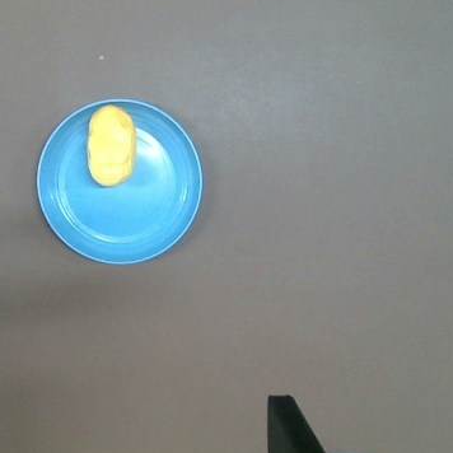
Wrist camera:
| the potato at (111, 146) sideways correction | left: 35 millimetres |
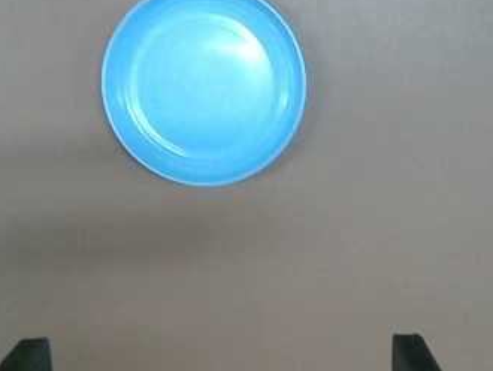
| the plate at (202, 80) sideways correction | left: 43 millimetres |
